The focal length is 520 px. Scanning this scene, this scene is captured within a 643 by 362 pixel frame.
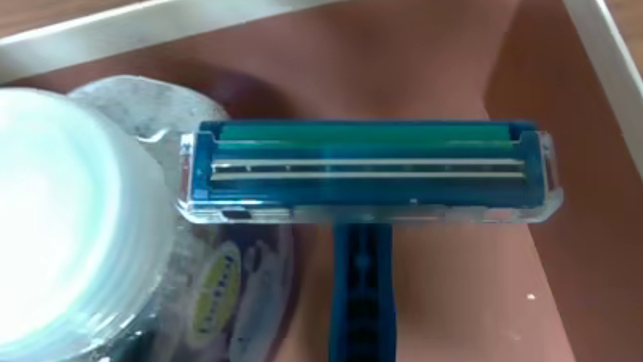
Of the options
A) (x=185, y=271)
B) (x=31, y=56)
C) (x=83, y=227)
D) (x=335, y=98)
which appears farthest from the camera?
(x=335, y=98)

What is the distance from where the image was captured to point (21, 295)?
0.236 feet

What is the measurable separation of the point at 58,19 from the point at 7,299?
216 mm

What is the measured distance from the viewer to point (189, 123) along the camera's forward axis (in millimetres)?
106

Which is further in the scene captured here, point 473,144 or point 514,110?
point 514,110

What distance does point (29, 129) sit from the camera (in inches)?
2.94

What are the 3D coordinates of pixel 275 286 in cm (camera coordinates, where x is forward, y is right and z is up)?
(15.3, -1.4, -3.1)

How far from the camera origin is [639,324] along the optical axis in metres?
0.123

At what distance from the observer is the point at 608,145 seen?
0.399 ft

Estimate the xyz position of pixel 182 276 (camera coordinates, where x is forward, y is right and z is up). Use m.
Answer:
(0.095, -0.025, -0.018)

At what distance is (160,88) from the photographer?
0.112m

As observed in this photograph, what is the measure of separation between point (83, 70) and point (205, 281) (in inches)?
3.01

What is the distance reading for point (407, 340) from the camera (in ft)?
0.594

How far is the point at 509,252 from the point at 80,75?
15.2 centimetres

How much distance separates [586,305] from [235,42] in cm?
13.1

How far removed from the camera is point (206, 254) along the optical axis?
0.333 ft

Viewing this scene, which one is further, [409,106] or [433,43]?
[409,106]

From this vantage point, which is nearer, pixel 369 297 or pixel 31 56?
pixel 369 297

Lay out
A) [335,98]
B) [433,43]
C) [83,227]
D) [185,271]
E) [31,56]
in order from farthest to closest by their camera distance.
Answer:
[335,98] → [433,43] → [31,56] → [185,271] → [83,227]

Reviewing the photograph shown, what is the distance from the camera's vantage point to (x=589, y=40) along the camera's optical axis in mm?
121

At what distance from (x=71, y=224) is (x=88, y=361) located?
1.14 inches

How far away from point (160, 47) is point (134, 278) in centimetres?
8.1

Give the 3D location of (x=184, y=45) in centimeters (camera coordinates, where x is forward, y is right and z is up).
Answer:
(14.6, -3.7, 3.7)
